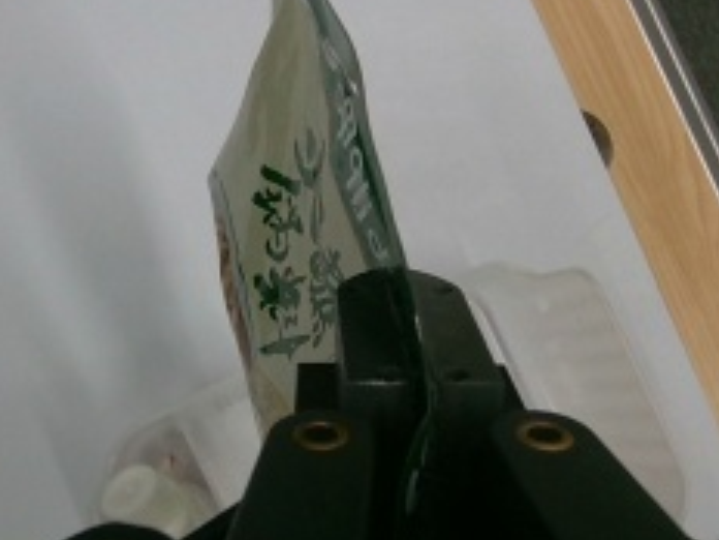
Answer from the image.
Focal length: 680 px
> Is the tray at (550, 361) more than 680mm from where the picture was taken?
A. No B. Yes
A
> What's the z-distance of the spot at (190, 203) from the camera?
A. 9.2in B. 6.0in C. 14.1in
C
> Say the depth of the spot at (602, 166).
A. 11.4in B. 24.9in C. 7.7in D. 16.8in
D
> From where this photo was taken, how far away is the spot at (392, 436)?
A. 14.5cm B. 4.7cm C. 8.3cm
C
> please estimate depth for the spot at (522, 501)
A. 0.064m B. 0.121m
A
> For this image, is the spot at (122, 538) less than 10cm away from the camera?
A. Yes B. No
A
